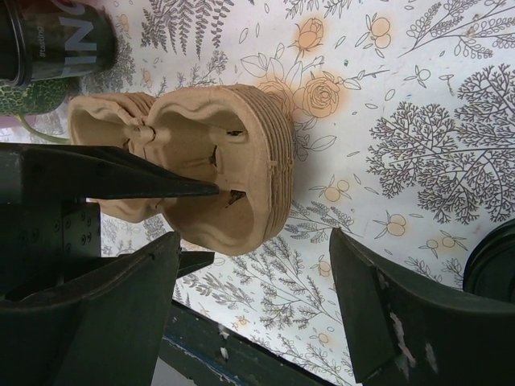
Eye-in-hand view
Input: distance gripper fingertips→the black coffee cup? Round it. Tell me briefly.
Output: It's 11 in.
